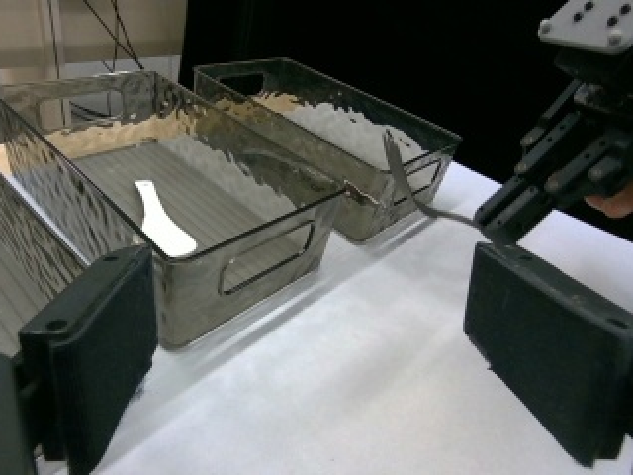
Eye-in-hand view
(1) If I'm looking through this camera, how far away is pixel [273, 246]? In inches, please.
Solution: 14.2 in
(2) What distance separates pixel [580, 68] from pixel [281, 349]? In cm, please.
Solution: 24.6 cm
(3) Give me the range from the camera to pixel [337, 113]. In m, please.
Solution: 0.538 m
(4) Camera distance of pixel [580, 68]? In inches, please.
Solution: 10.2 in
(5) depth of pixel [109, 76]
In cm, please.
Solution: 38.9 cm
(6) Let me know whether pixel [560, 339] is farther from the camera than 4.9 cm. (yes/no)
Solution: yes
